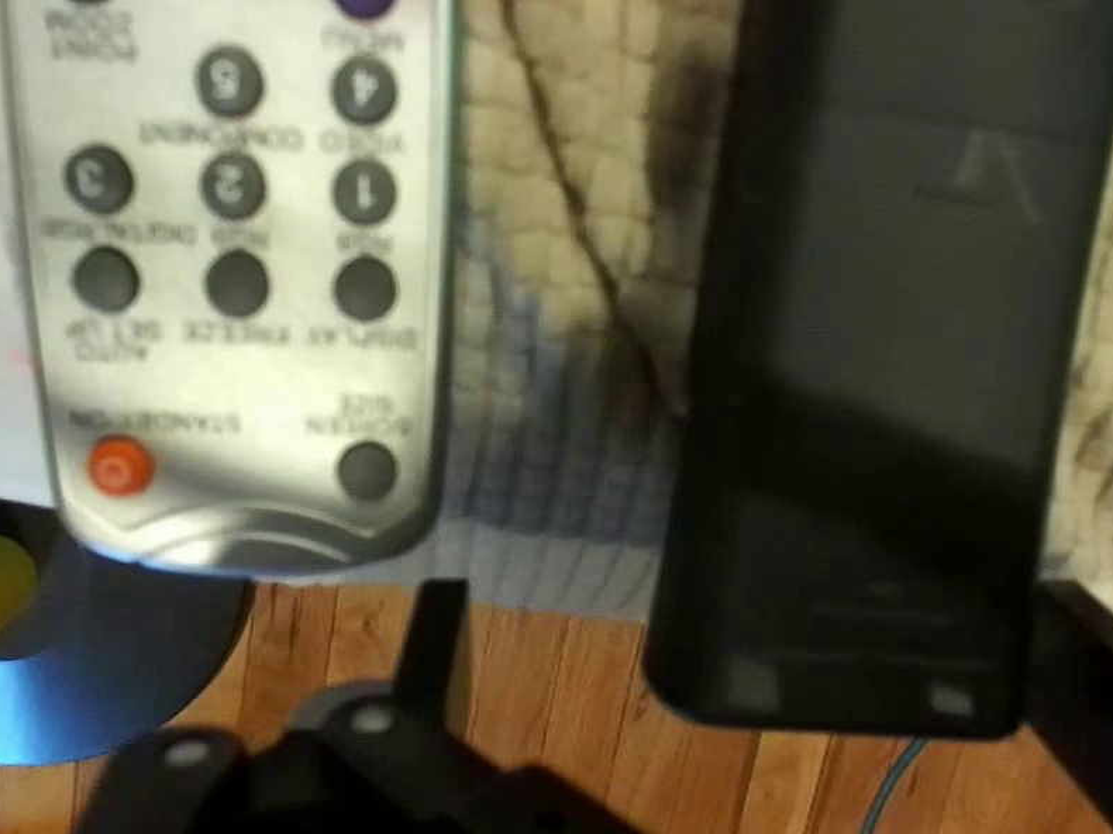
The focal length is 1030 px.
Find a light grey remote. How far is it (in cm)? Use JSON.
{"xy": [233, 124], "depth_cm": 11.7}
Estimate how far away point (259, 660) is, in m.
0.83
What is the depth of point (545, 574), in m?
0.19
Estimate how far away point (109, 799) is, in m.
0.10
